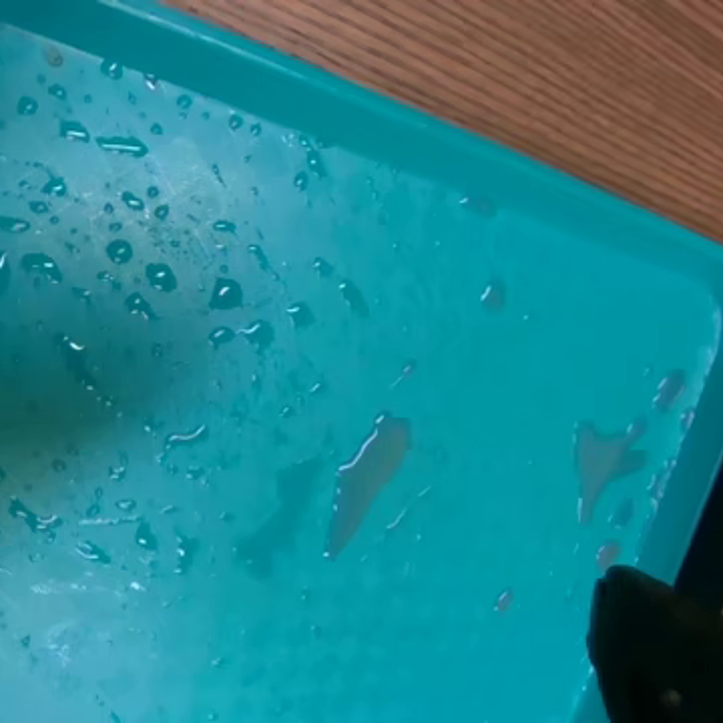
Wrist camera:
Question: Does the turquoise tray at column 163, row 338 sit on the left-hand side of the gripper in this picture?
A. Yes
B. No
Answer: A

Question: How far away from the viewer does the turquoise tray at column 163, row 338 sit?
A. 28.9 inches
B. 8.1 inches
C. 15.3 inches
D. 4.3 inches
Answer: B

